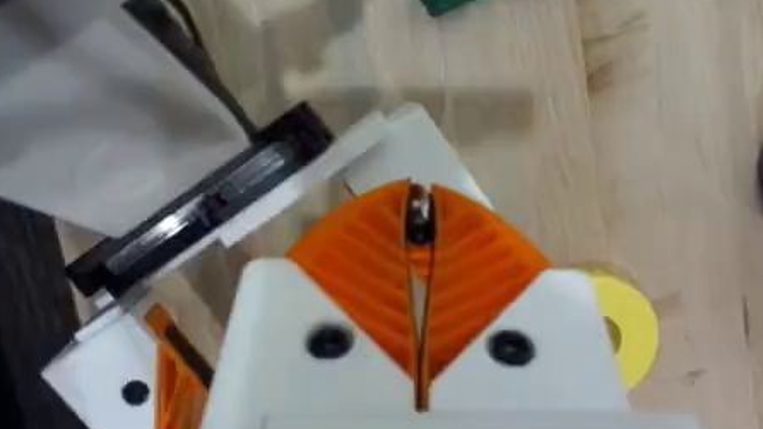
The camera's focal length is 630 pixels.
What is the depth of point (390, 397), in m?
0.123
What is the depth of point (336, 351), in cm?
13.9
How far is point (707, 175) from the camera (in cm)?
42.6
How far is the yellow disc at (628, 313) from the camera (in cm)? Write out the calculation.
Real span: about 6.9 cm
Opposite edges: (617, 278), (647, 372)
Apparent span = sqrt((647 - 617)^2 + (372 - 278)^2) = 99 px
Distance from the camera = focal length * real span / apparent span = 630 * 6.9 / 99 = 43.9 cm
